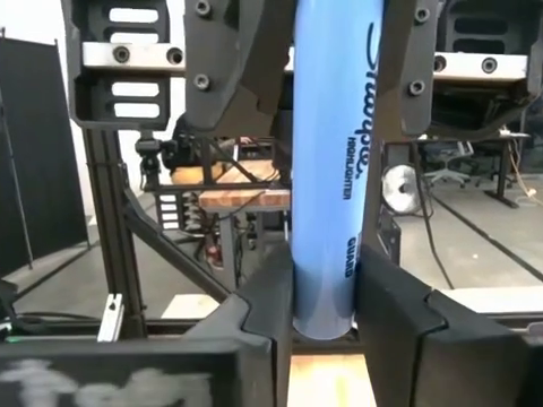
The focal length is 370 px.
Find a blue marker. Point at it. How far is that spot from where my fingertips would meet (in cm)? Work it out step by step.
Where the fingertips would meet: at (328, 263), depth ~ 10.9 cm
Blue marker: at (336, 23), depth ~ 6.6 cm
Forward = object depth - fingertip depth = 6.6 - 10.9 = -4.3 cm
Right of the fingertips ~ -0.3 cm
Down from the fingertips ~ -5.1 cm
Total distance = sqrt(forward**2 + right**2 + down**2) = sqrt((-4.3)**2 + (-0.3)**2 + (-5.1)**2) = 6.7 cm
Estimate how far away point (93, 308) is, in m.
2.279
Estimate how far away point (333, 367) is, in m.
0.520
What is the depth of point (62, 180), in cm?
318.9
